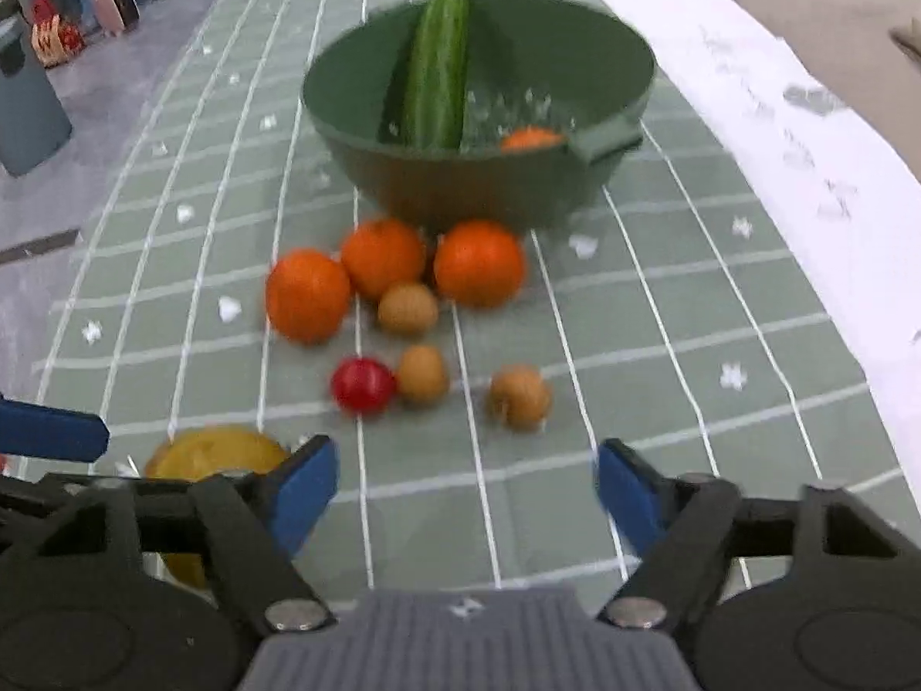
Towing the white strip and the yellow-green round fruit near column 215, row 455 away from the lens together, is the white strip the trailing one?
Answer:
No
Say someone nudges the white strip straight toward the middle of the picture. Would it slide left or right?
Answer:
Left
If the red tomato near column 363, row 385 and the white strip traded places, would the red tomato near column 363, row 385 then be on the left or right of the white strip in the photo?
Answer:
Right
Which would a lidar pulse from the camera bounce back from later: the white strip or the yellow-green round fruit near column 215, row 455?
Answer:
The white strip
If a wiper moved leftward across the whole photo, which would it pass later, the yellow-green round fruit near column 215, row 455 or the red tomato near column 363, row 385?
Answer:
The yellow-green round fruit
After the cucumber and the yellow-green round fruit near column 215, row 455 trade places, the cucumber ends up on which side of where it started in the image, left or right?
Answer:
Left
